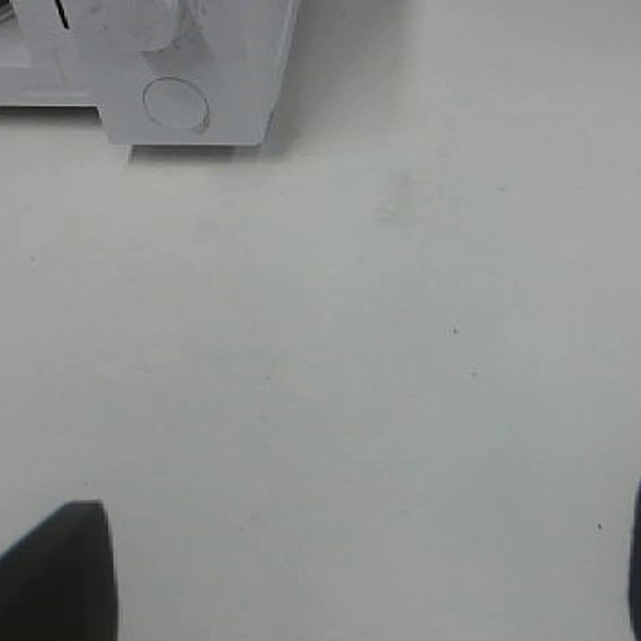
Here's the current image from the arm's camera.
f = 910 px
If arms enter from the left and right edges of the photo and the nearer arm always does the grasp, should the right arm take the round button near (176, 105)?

no

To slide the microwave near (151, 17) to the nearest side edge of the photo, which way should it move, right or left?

left

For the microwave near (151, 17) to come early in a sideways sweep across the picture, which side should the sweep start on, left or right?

left

